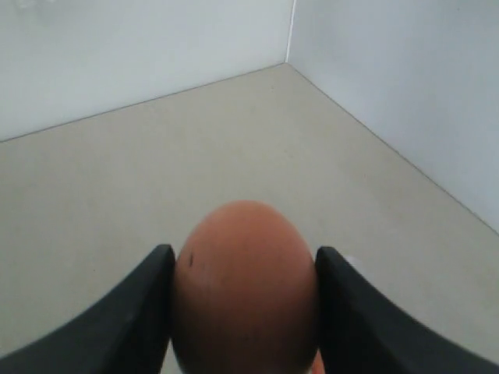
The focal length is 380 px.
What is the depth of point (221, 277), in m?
0.091
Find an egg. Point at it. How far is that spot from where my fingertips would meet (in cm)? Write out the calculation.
Where the fingertips would meet: pixel (246, 273), depth: about 12.0 cm
Egg: pixel (245, 295), depth: about 8.9 cm
Ahead = object depth - fingertip depth = 8.9 - 12.0 = -3.1 cm
Right of the fingertips: about 0.0 cm
Down from the fingertips: about -0.3 cm
Distance = sqrt(ahead^2 + right^2 + down^2) = sqrt((-3.1)^2 + 0.0^2 + (-0.3)^2) = 3.1 cm
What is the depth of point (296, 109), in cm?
70.4
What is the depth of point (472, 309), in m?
0.436
